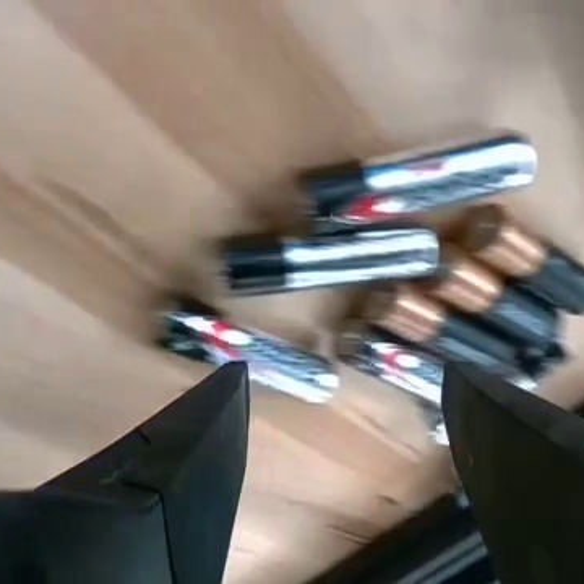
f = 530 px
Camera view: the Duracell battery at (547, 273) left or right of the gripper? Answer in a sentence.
To center on the Duracell battery at (547, 273), the arm must translate right.

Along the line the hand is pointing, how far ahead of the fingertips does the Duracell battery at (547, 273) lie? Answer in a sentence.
Along the gripper's pointing direction, the Duracell battery at (547, 273) lies ahead of the fingertips by 3.4 cm.

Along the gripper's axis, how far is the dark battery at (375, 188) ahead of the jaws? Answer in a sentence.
Along where the gripper points, the separation between its tips and the dark battery at (375, 188) is 1.5 cm.

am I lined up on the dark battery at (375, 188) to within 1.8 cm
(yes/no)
no

